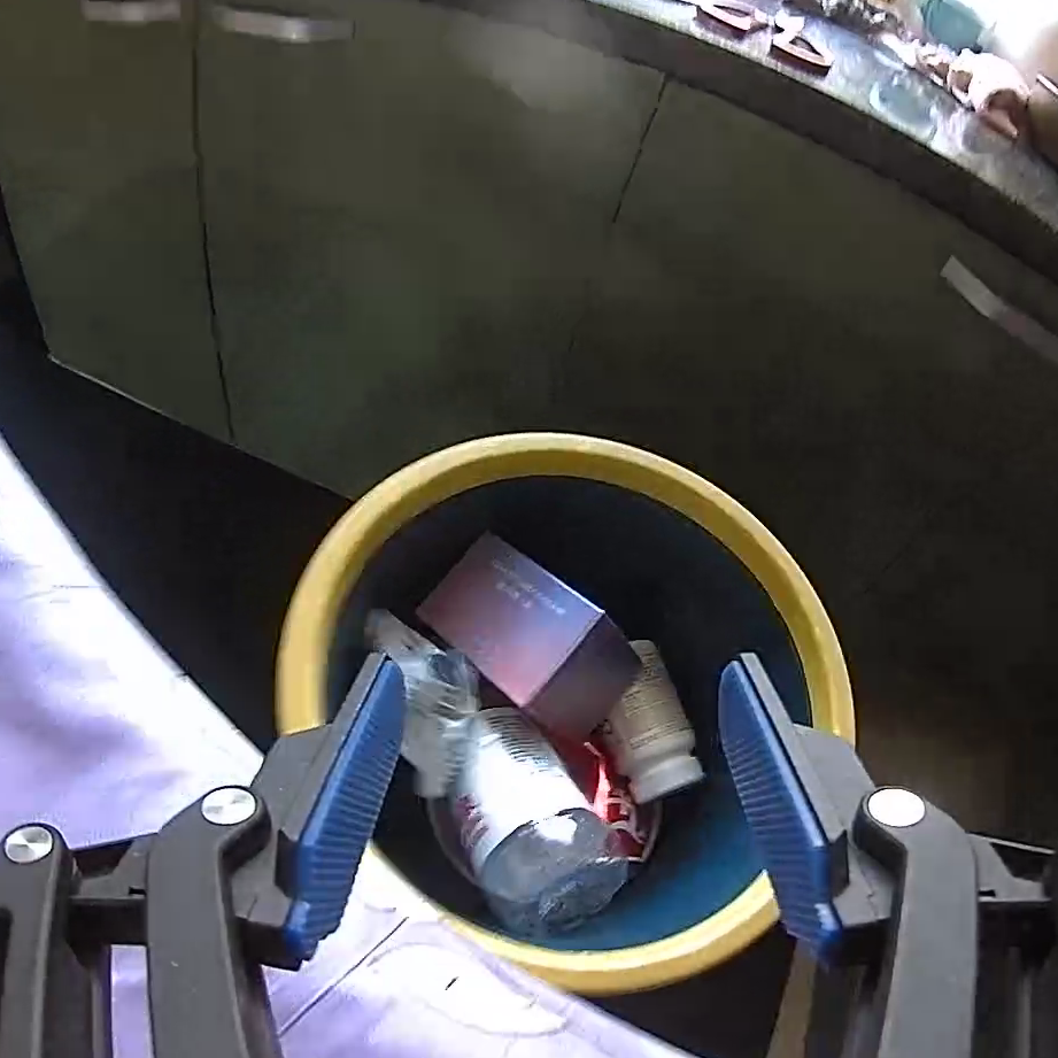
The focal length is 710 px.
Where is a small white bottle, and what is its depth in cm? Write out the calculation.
Position in the image: (659, 723)
Opposite edges: (598, 744), (683, 707)
Span in pixels = √((683 − 598)² + (744 − 707)²) = 93 px
Real span ≈ 4.8 cm
Distance = focal length × real span ÷ span in pixels = 710 × 4.8 ÷ 93 = 36.6 cm
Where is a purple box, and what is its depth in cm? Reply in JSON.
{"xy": [532, 630], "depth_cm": 29.8}
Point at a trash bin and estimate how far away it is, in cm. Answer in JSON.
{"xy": [383, 537], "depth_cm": 27.5}
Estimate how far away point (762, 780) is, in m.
0.09
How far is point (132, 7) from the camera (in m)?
0.42
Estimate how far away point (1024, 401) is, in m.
0.49
